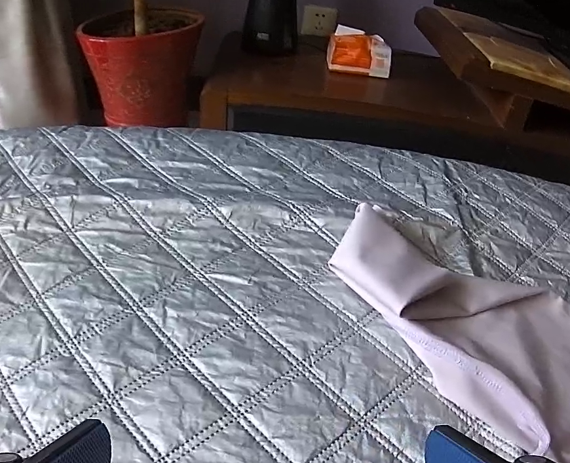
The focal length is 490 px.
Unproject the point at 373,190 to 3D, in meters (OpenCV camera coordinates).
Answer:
(0.079, -0.039, 0.443)

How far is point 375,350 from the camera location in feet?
1.012

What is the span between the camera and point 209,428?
0.255 m

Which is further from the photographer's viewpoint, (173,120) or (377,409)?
(173,120)

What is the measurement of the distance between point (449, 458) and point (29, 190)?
407mm

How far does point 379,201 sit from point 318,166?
0.229 feet

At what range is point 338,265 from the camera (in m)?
0.361

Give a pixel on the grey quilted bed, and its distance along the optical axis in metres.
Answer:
[116,269], 0.342 metres

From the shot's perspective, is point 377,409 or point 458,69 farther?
point 458,69

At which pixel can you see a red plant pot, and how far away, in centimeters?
(137, 63), 85.1 centimeters

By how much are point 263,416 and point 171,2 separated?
116.6 cm

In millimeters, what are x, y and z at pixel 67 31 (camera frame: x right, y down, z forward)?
(-464, -459, 947)

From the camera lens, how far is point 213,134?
0.494 meters

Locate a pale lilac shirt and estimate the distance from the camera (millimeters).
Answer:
[522, 349], 322 millimeters

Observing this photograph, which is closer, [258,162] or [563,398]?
[563,398]

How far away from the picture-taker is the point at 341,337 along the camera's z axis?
31.5 centimetres

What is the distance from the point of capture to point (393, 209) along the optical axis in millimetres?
420

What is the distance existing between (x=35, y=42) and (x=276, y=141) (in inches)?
27.94

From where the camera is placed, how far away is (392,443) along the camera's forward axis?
259 millimetres

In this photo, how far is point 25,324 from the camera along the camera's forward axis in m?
0.295
